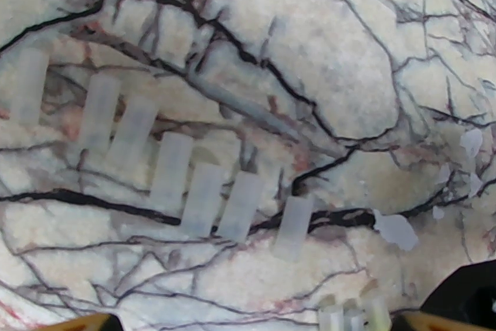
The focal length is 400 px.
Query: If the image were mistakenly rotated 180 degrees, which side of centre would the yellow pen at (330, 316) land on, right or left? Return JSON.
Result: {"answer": "left"}
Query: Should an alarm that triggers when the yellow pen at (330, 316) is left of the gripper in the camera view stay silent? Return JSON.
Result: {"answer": "yes"}
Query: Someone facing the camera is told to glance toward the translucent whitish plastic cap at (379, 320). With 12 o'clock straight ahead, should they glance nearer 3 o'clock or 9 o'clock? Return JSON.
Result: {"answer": "9 o'clock"}
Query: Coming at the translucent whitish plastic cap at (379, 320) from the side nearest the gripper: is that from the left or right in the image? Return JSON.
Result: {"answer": "left"}
